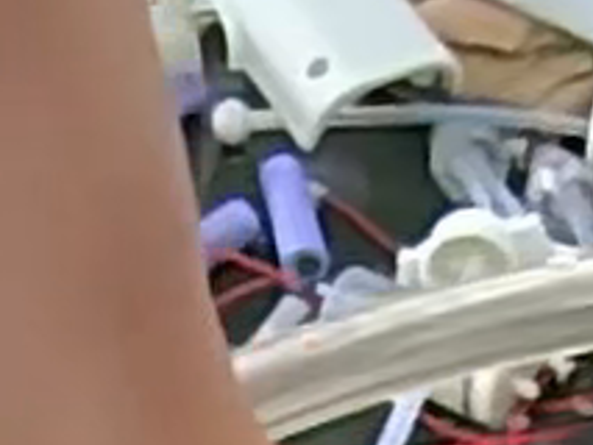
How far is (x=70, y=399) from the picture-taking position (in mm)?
80

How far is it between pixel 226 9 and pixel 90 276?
59.0 centimetres

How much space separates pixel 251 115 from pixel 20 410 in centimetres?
59.6

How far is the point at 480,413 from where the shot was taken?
55.3 cm

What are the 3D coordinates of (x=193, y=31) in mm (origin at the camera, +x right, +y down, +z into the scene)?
(-36, -66, 703)

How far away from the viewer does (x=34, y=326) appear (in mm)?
78

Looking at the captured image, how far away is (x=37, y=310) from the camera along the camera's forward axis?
7.8cm

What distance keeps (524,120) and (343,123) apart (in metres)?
0.06

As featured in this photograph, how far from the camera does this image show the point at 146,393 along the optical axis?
8.7 cm

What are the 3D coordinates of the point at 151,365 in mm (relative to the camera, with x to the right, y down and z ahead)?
(-6, 6, 88)

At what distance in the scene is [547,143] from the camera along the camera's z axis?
66.0 cm

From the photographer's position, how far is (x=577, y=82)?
0.67 metres

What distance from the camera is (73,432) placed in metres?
0.08

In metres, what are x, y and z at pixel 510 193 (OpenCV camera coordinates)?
(0.065, -0.009, 0.625)

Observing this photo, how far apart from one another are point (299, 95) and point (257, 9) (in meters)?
0.04

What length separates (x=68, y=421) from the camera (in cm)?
8.0
